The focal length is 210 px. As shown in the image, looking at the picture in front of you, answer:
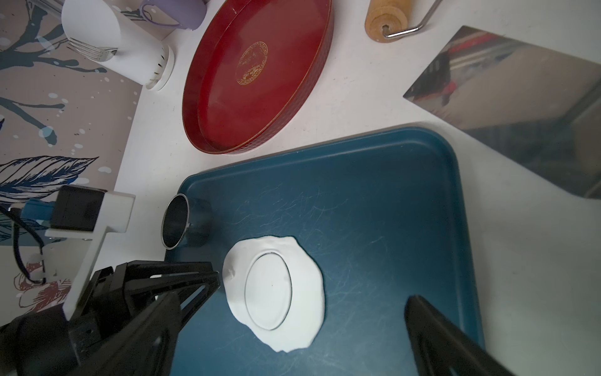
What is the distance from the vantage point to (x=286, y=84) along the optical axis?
0.926 feet

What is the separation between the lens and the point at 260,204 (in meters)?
0.258

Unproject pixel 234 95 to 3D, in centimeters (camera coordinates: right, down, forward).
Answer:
(-10.9, -13.8, 34.5)

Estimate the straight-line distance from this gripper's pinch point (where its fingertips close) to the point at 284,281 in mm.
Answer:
124

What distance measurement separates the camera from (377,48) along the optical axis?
225mm

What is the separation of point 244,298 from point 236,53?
365 millimetres

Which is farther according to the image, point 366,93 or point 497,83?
point 366,93

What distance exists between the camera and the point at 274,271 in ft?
0.728

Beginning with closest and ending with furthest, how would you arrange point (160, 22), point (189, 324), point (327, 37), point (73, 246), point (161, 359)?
point (161, 359) < point (327, 37) < point (189, 324) < point (160, 22) < point (73, 246)

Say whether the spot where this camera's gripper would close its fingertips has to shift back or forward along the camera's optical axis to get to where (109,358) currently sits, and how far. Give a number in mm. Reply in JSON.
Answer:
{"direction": "back", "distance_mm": 40}

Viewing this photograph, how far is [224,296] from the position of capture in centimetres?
25.6

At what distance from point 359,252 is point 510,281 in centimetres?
9.7

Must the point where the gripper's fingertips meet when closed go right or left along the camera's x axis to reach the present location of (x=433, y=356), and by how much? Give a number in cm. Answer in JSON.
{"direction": "right", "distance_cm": 4.2}

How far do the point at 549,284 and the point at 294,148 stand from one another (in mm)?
226

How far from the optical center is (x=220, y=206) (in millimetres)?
299

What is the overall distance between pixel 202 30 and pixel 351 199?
520 millimetres

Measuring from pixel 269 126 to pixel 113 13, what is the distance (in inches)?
18.29

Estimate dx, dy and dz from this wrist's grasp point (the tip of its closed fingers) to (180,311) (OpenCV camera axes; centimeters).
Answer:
(-5.3, 0.0, -0.4)

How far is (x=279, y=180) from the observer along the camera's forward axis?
0.823ft

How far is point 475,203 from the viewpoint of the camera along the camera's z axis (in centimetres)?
15.3

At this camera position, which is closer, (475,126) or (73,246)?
(475,126)

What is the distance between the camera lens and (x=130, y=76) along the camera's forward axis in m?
0.494

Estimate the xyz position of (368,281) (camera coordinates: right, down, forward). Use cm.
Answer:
(5.6, 7.4, 17.4)

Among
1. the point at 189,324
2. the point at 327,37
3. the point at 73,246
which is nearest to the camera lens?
the point at 327,37

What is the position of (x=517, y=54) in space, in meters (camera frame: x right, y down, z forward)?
(0.163, -0.092, 0.159)

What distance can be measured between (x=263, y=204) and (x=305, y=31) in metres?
0.225

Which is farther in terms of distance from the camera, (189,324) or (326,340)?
(189,324)
